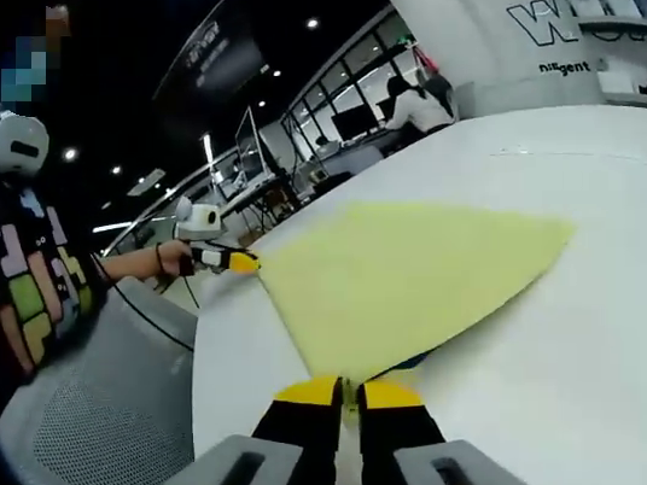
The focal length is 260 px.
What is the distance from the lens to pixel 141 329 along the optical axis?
0.279 m

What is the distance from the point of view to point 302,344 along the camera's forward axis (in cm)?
19.7

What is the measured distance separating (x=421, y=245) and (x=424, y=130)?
2.058 meters

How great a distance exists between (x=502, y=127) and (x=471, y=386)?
0.722m

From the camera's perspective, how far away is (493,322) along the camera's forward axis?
4.77 inches

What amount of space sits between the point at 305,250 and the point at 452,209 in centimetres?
22.3

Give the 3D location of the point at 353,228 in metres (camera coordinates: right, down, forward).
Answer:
(0.044, -0.021, 0.374)

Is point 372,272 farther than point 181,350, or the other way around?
point 181,350

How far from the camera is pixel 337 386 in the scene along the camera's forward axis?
91 millimetres

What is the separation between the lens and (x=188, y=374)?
0.273 m

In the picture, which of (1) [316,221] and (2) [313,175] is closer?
(1) [316,221]

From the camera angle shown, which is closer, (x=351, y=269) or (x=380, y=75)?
(x=351, y=269)

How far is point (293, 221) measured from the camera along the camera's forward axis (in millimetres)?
640

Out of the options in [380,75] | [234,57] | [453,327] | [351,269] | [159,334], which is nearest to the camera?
[453,327]

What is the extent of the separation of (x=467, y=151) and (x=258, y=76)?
0.595 metres

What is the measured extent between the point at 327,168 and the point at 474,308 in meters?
2.905

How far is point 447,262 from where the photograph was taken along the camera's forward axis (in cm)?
18.6

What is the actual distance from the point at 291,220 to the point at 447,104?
2.386 meters

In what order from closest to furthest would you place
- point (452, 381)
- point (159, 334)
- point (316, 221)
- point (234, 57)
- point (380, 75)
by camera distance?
point (452, 381) → point (159, 334) → point (316, 221) → point (234, 57) → point (380, 75)

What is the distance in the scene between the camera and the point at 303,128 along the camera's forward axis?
582.3cm

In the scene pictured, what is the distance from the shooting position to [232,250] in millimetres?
403

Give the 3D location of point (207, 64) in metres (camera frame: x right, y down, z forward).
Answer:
(-0.402, -0.602, 0.634)

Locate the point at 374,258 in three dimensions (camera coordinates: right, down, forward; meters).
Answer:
(0.052, 0.016, 0.253)
